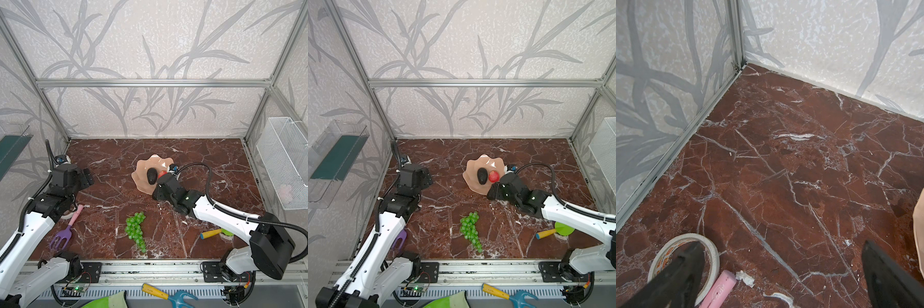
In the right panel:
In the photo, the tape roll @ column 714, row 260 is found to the left of the gripper.
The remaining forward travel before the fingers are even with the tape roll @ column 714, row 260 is 0.105 metres.
